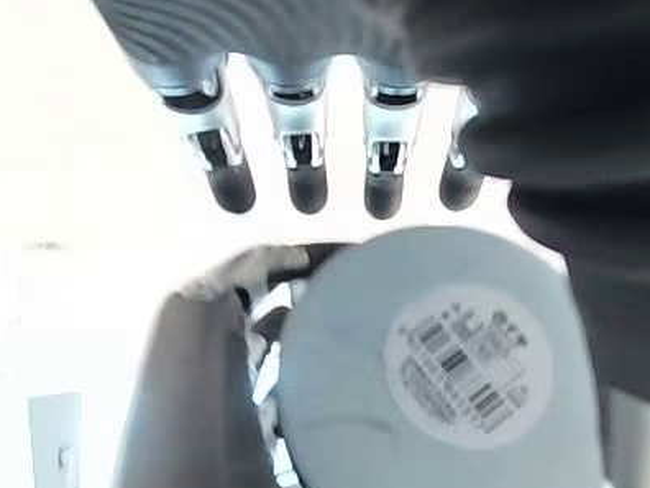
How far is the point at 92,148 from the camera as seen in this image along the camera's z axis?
70.7 cm

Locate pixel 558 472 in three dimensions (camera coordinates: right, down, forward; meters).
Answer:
(0.061, 0.059, 0.120)

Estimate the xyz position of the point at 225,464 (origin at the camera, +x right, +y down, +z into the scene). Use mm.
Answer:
(-12, 28, 64)

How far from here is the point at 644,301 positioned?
0.057 metres

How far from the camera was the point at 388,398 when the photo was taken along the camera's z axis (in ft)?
0.425

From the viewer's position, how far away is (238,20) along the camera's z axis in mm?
98

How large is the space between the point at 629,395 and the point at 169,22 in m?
0.105

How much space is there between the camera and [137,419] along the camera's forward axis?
70mm

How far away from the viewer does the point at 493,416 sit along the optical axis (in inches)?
4.92

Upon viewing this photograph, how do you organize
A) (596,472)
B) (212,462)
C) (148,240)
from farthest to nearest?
(148,240), (596,472), (212,462)

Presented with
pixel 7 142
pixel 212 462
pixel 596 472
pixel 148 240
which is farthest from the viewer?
pixel 148 240

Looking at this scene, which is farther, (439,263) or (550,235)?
(439,263)

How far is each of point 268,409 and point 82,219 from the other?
690 mm

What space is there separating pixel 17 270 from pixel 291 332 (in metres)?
0.748

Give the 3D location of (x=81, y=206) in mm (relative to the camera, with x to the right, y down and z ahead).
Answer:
(-336, -52, 740)

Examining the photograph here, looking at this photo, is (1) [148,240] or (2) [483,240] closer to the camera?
(2) [483,240]

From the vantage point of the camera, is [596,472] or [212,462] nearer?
[212,462]

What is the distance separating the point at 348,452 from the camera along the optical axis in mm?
126

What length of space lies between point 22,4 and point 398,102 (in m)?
0.617

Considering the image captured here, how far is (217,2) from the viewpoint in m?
0.094

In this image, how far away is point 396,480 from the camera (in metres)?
0.123
